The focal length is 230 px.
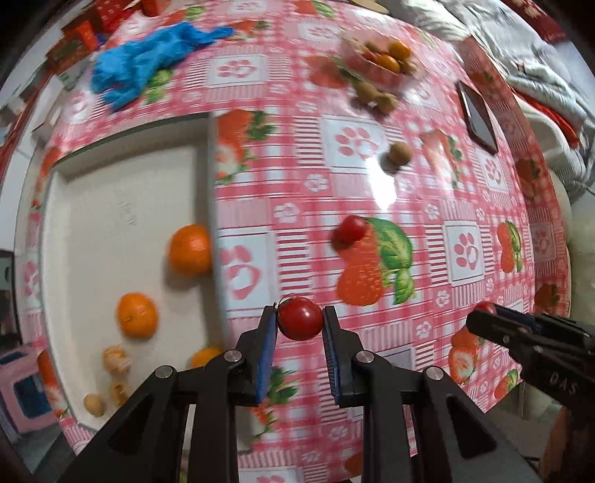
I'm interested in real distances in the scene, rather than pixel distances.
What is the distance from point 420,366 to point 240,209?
0.772 ft

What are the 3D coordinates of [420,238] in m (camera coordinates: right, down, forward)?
(0.122, -0.016, 0.211)

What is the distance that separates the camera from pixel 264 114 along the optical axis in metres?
0.202

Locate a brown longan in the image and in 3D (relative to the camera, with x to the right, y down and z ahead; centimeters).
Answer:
[400,153], at (10.0, -10.0, 19.8)

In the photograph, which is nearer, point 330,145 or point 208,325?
point 208,325

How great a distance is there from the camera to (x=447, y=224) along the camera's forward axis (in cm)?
21.9

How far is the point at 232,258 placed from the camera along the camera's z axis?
0.182 m

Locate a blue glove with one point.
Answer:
[148, 62]

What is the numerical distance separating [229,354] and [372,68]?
0.950 ft

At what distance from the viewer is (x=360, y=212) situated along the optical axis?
20.4cm

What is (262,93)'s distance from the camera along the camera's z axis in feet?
0.673

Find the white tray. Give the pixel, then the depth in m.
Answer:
(111, 207), 0.163 m

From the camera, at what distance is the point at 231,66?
0.205 meters

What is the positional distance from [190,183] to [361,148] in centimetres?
17.0

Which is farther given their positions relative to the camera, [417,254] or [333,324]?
[417,254]

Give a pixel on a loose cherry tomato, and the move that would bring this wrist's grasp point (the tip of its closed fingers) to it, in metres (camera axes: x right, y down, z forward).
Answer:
(349, 230), offset (0.041, -0.053, 0.052)

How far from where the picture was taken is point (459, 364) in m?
0.201

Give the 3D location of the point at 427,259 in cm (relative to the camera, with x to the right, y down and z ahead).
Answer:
(13.1, 0.6, 21.0)

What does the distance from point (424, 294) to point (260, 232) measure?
0.170 m

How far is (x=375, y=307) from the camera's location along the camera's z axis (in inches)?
7.69

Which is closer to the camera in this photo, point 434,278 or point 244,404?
point 244,404
